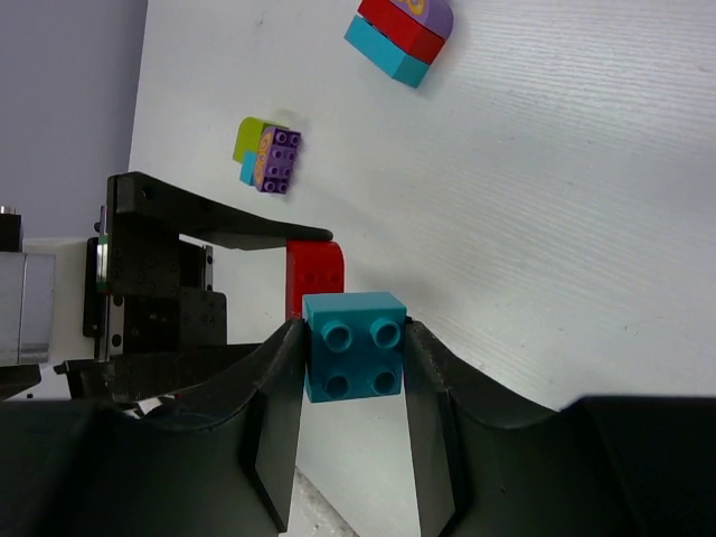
### How much distance separates the camera from the square teal lego at <354, 346>? Answer in m.
Approx. 0.139 m.

### For this image, is the surface at <318, 44> less than 0.9 m away from the camera? (yes/no)
Yes.

### how about the surface at <440, 214>, is it farther than 0.63 m from the camera
(yes/no)
No.

### Camera-to-surface at <398, 452> range? Answer in m.
Approx. 0.368 m.

### From this vantage point, how far off is the surface at <258, 86>? Answer in m.
Approx. 0.465 m.

### What distance is the surface at <693, 225> from the camera at? Answer in m.
Approx. 0.228 m.

